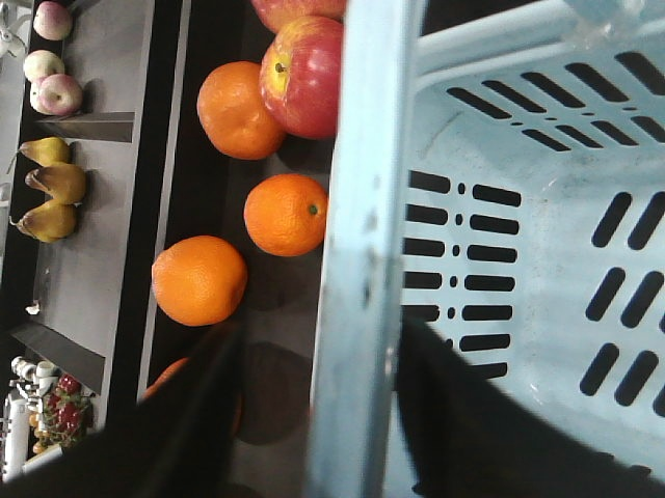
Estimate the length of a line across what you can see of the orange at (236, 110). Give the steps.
Real size ≈ 8.9 cm
Edge pixels: (220, 67), (255, 159)
Size in pixels = √((255 − 220)² + (159 − 67)²) = 98 px
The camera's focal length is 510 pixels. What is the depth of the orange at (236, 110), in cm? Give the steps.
Distance = focal length × real size / size in pixels = 510 × 8.9 / 98 = 46.3 cm
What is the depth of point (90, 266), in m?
0.93
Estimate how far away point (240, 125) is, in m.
0.47
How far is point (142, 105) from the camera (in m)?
0.64
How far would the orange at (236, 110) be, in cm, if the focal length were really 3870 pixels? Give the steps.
Distance = focal length × real size / size in pixels = 3870 × 8.9 / 98 = 351.5 cm
